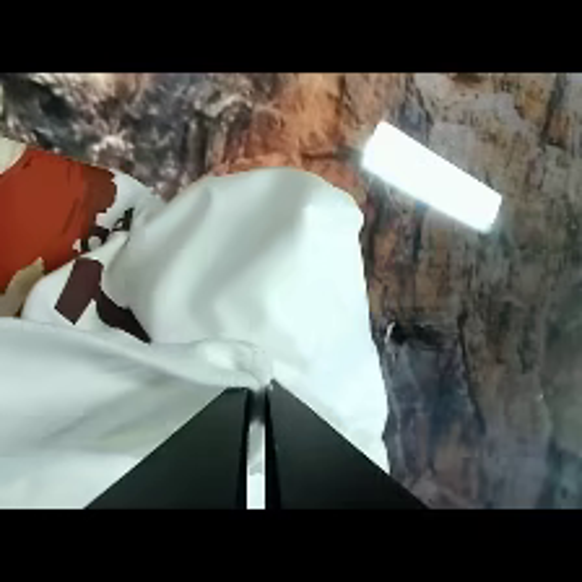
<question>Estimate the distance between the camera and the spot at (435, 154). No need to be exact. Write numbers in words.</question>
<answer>thirty-five centimetres</answer>
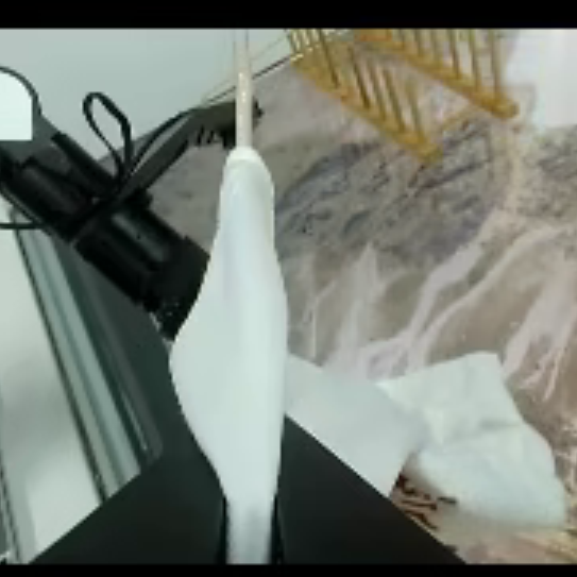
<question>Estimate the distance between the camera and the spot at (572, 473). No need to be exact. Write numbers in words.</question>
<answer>fifty centimetres</answer>
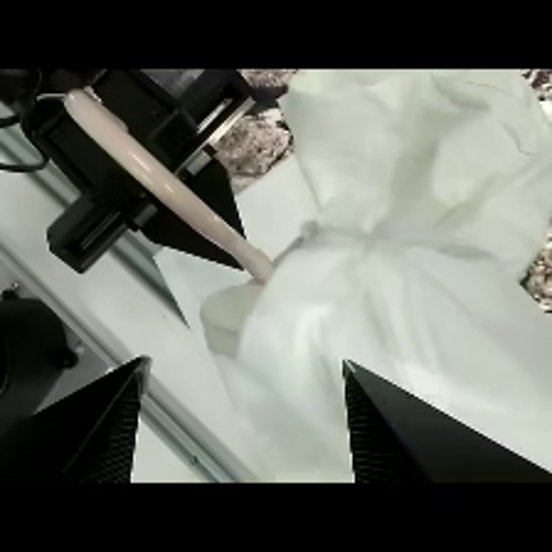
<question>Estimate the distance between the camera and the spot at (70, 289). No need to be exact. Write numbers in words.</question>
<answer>fifty-nine centimetres</answer>
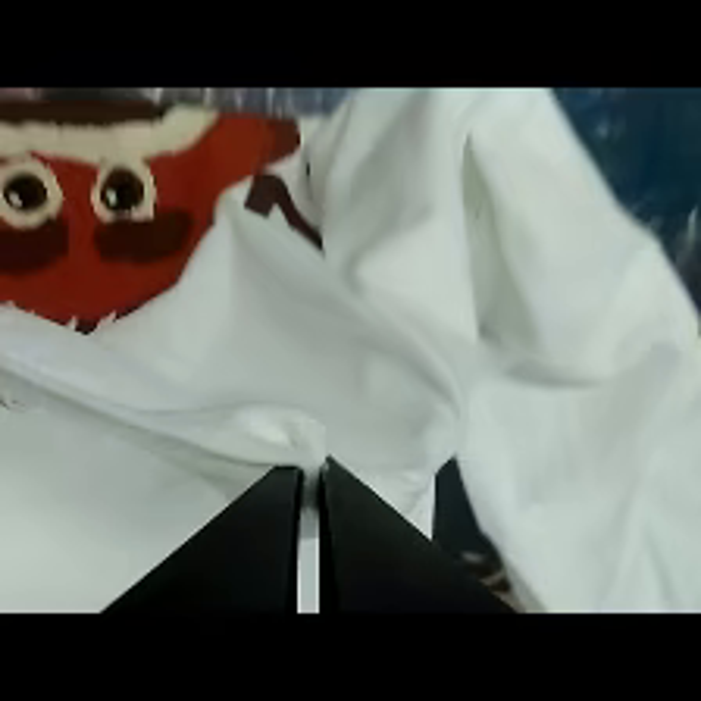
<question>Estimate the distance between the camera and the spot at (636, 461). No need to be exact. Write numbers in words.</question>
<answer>thirty-nine centimetres</answer>
